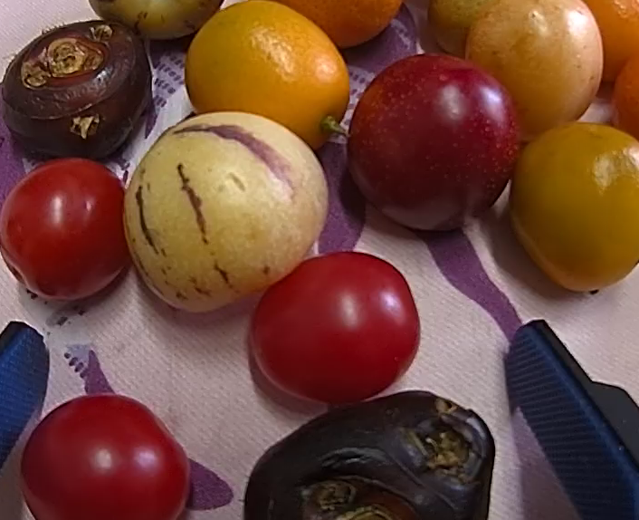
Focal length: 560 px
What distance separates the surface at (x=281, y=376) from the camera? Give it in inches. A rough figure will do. 4
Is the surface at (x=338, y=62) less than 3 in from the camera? Nope.
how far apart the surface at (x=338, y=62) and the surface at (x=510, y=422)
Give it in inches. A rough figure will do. 4
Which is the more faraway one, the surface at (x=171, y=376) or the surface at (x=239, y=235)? surface at (x=171, y=376)
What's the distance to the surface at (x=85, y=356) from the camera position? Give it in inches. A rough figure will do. 4
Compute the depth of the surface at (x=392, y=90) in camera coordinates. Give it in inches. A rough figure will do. 4
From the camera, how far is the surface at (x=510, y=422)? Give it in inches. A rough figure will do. 4
